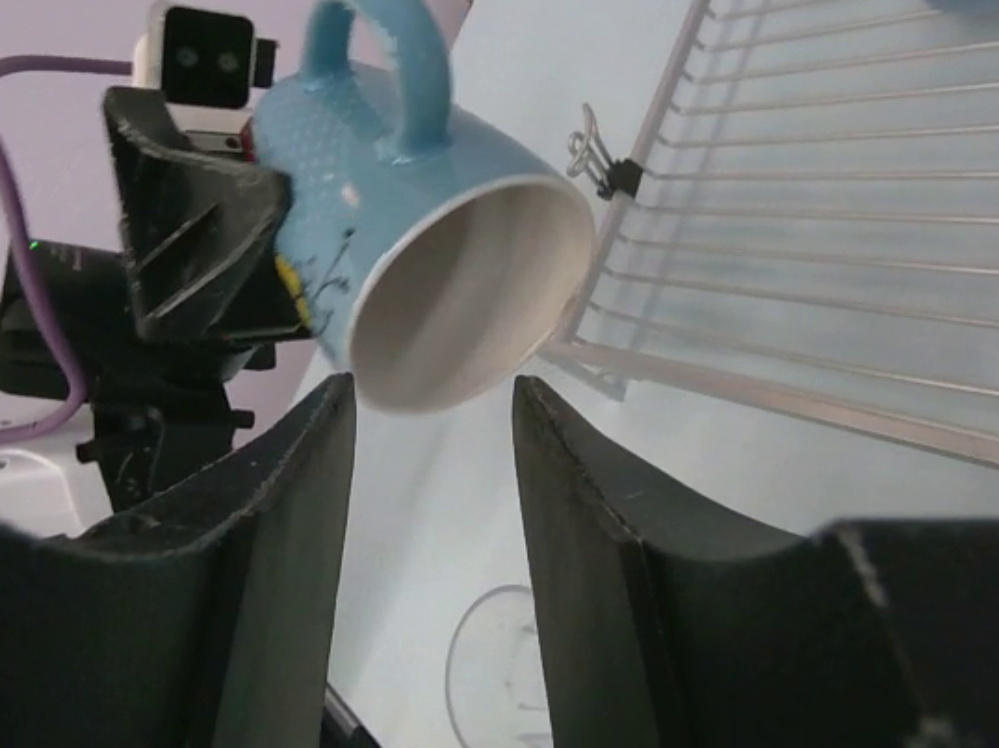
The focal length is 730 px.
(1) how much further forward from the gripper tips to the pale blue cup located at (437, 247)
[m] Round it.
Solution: The approach depth from the fingertips to the pale blue cup located at (437, 247) is about 0.07 meters.
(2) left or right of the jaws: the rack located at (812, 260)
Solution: Relative to the end effector, the rack located at (812, 260) falls on the right.
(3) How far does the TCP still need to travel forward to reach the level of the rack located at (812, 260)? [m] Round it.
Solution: The remaining forward travel before the fingers are even with the rack located at (812, 260) is 0.19 meters.
